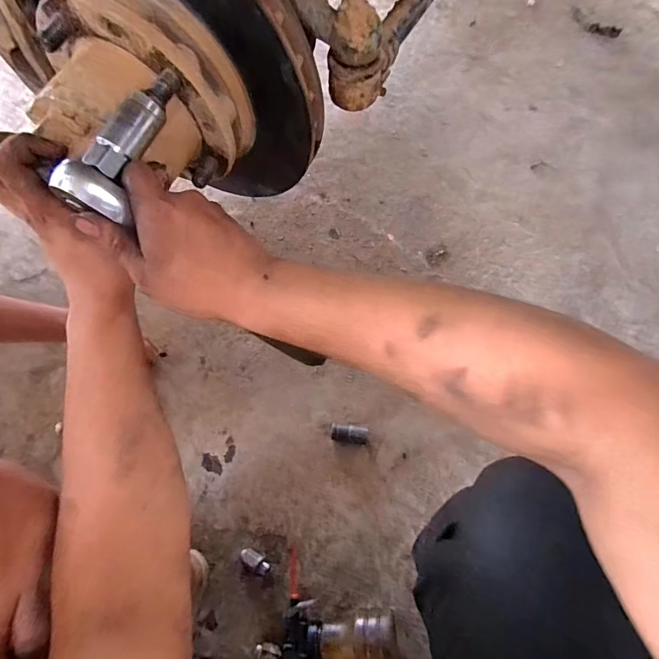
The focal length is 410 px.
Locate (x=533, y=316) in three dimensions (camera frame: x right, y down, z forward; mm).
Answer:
(108, -7, 217)

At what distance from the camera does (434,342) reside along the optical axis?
8.87 inches

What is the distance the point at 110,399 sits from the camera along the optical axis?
30.3 centimetres

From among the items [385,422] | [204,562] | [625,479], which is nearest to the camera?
[625,479]

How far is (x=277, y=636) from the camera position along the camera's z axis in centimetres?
58.9

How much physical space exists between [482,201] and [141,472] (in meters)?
0.87

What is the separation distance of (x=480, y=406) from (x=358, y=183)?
0.83 metres

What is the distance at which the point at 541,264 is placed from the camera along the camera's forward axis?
83.9cm

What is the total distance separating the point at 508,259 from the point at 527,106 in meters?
0.48

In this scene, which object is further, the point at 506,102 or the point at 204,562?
the point at 506,102

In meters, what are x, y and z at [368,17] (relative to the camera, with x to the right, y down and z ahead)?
(0.029, -0.231, 0.304)

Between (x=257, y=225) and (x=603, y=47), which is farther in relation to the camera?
(x=603, y=47)

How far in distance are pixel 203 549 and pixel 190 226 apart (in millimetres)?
568

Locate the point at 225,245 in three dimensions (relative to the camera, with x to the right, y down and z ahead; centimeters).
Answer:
(-6.8, -5.5, 27.1)

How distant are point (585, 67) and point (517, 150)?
0.40 m

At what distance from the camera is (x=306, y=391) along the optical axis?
2.411ft

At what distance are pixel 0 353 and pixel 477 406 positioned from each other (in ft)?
2.87

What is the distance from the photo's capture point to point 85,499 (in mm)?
285

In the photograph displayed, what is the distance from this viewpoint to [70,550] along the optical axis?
275 millimetres

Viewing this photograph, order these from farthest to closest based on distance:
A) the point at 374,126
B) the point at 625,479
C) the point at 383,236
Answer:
the point at 374,126 → the point at 383,236 → the point at 625,479

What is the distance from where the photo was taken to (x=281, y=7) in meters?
0.28

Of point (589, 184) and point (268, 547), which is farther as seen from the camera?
point (589, 184)

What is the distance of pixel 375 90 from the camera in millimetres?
346
